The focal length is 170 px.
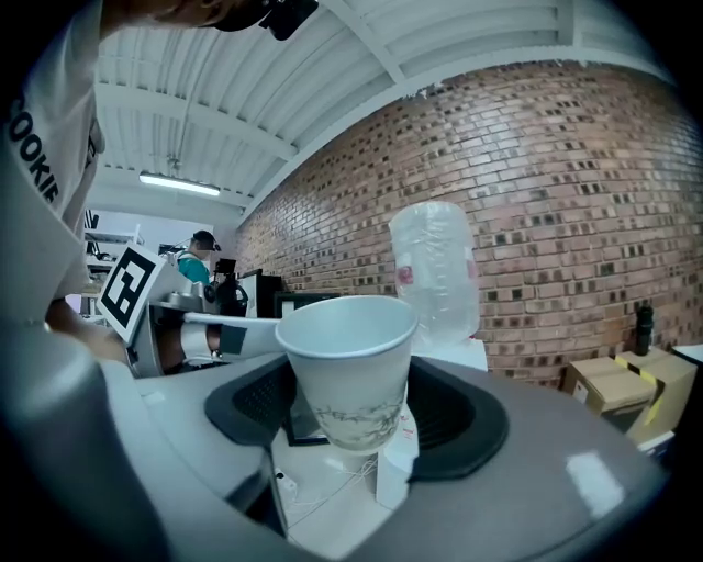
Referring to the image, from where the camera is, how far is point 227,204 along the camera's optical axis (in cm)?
254.1

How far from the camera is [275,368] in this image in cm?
6.6

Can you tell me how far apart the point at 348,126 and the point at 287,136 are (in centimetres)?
91.2

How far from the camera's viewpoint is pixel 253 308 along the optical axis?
3.451 ft

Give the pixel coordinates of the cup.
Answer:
(348, 349)

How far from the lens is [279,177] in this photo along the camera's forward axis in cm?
183.2

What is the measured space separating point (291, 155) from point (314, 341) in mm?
2296

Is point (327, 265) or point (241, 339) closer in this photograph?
point (241, 339)

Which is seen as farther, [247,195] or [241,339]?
[247,195]

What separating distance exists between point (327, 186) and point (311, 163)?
46.6 cm

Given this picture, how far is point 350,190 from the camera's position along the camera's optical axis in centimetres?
109.0

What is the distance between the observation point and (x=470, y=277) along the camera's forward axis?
399 millimetres

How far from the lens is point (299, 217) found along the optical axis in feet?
4.804

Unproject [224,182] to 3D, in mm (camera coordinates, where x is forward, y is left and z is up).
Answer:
(2084, 2084, 1535)

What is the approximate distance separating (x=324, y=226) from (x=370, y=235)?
17.22 inches

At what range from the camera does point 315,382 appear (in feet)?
0.199

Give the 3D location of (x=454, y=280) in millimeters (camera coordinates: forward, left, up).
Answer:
(391, -261, -9)
